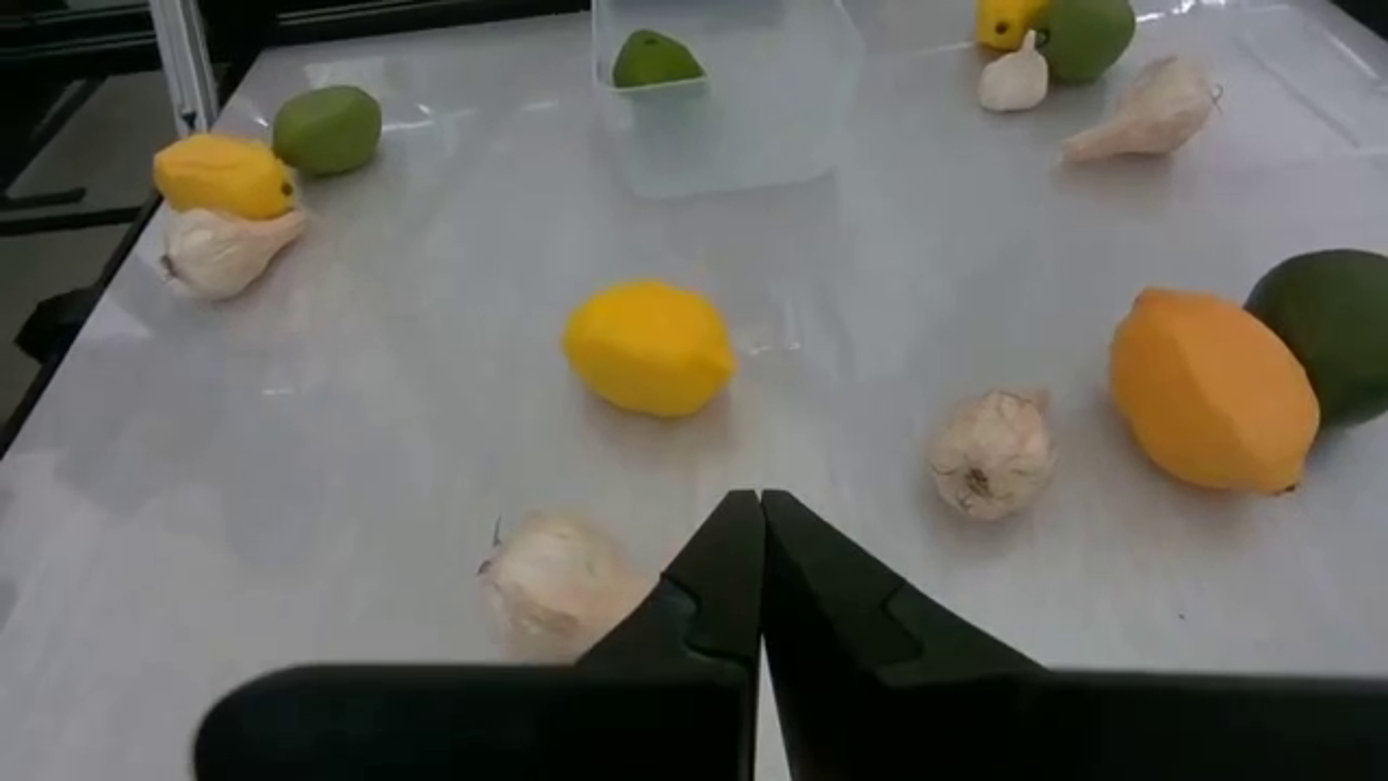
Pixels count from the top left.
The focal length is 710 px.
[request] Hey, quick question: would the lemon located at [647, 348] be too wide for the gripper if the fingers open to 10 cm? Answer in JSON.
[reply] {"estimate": false}
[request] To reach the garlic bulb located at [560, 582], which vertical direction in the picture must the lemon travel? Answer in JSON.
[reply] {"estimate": "down"}
